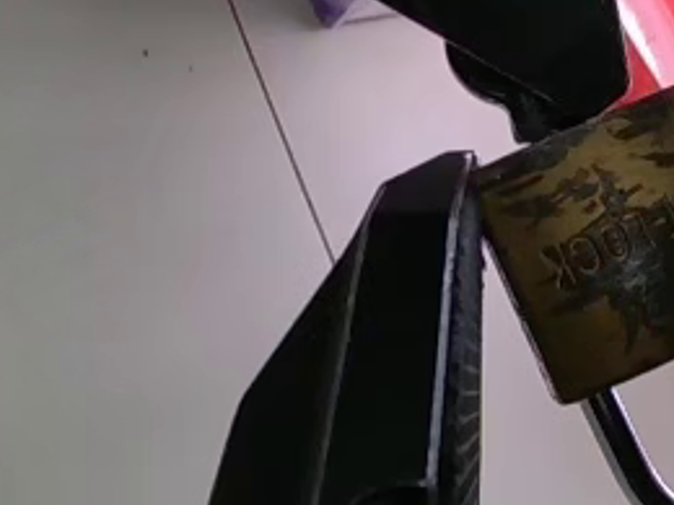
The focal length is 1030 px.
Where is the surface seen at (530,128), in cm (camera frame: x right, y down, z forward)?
(2.0, -1.3, 10.5)

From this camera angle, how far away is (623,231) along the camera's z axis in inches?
3.88

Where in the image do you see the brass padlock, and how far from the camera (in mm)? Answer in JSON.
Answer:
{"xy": [631, 247], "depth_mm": 98}

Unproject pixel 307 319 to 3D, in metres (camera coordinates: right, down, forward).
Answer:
(-0.002, 0.005, 0.076)

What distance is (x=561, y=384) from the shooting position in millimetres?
100

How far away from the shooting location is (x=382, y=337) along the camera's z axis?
0.235ft

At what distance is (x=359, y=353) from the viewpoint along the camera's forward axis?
0.071 m

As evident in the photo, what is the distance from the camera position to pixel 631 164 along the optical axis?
99 mm

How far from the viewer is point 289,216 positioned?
0.250m

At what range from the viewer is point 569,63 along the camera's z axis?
0.097 meters

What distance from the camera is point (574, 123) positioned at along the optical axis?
0.340 ft
